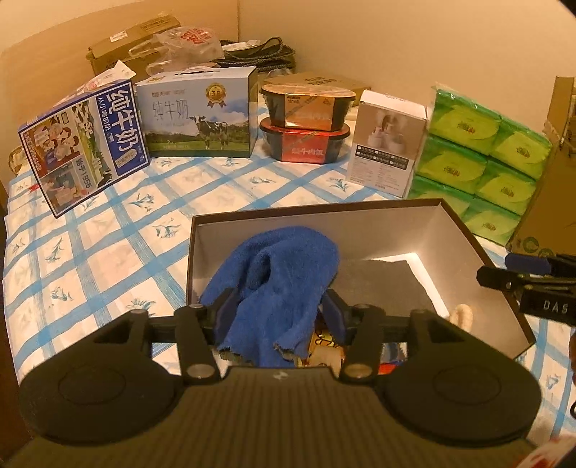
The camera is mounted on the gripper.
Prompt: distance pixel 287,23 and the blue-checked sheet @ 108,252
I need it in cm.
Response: About 132.6 centimeters, straight-line.

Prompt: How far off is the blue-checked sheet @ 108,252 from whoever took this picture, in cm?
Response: The depth is 39.4 centimeters.

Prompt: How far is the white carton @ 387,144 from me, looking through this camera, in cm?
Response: It's about 47.5 centimeters away.

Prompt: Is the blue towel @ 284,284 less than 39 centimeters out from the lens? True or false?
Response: True.

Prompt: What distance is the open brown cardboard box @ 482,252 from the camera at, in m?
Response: Close to 0.267 meters.

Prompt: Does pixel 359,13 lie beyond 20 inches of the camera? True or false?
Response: True.

